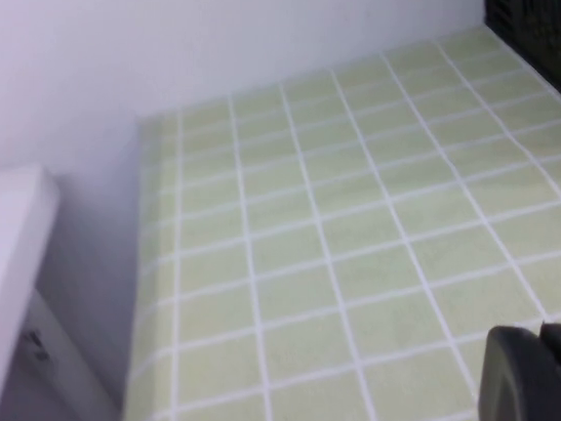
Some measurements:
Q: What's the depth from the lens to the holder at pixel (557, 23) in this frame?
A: 45 centimeters
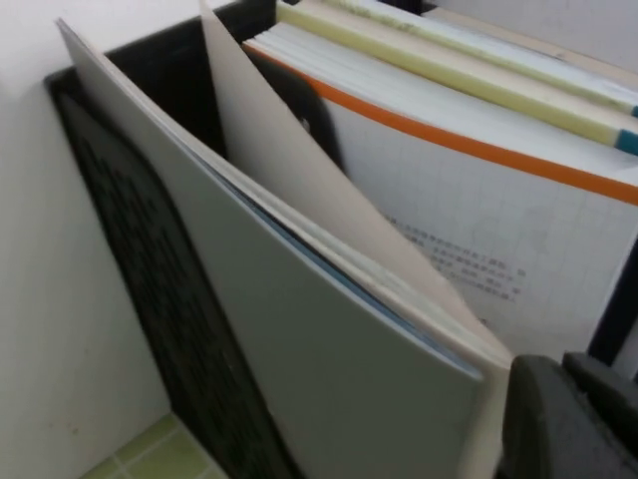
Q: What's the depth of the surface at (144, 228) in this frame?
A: 31 centimeters
